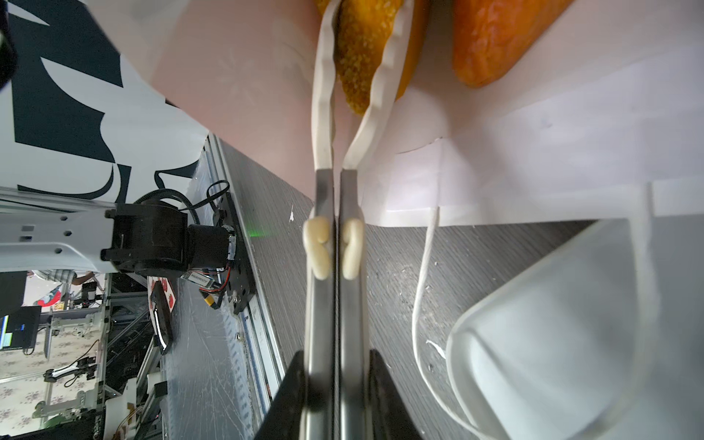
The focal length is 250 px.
Where along the depth axis is the spot at x=553, y=265, counting from the camera?

Approximately 0.121 m.

depth from camera for the spot at x=238, y=385

Approximately 0.349 m.

How far away does the spot at x=217, y=370 sit from the point where this was shot?

Approximately 0.401 m.

